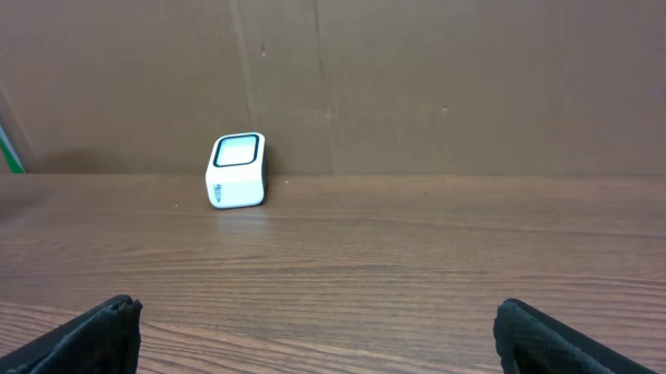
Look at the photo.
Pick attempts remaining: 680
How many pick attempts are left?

There are 680 pick attempts left.

Measured from the camera, is point (614, 255) farther than point (466, 315)? Yes or no?

yes

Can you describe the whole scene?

A wood-grain surface fills the lower part of the view, with a plain brown panel standing behind it. A small white object with rounded edges and a dark-outlined square on it rests near the back, left of center. Two dark gripper fingers reach in from the lower corners, and a bit of something green and white shows at the left edge.

Distance of point (224, 173) from the lens?

55.2 cm

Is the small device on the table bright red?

No, the small device is white.

dist point (466, 315) to the brown cardboard wall at pixel (417, 78)?

36.8 cm

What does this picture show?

A small white device with a square top panel sits on a wood-grain surface in front of a plain brown backdrop, with dark gripper fingers at the bottom corners.

